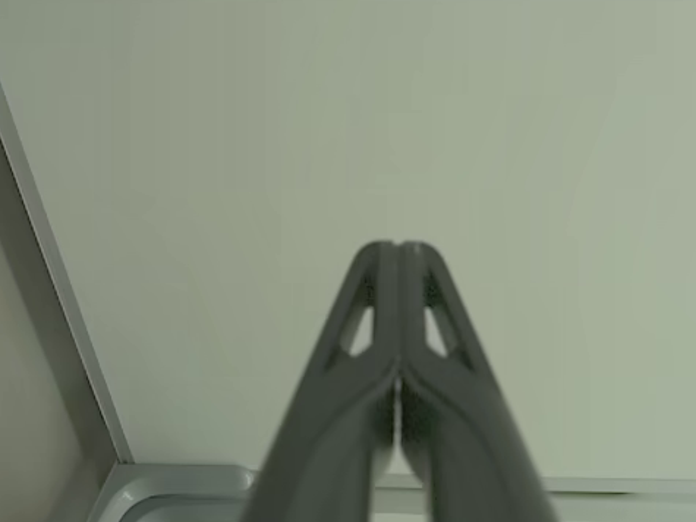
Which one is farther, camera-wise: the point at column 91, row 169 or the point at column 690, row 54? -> The point at column 91, row 169 is further.
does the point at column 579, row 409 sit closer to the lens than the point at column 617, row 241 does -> No.
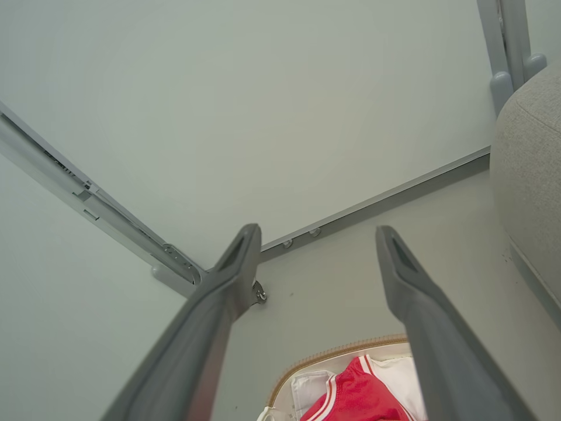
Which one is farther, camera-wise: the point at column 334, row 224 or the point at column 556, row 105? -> The point at column 334, row 224 is further.
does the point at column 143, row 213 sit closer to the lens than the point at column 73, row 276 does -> No.
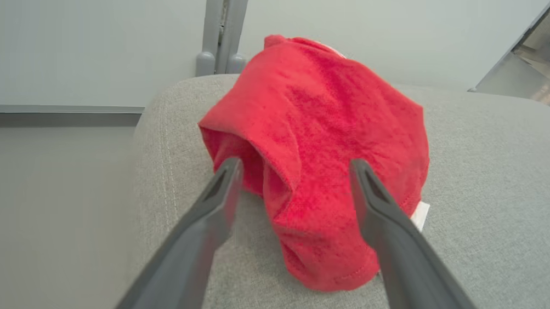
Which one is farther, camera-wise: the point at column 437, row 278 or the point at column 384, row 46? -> The point at column 384, row 46 is further.
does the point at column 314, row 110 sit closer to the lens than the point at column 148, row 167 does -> Yes.
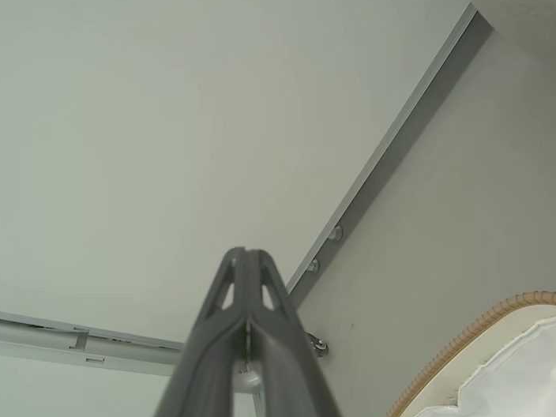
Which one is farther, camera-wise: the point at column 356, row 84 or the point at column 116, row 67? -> The point at column 356, row 84 is further.
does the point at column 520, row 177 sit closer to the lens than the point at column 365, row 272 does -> Yes.
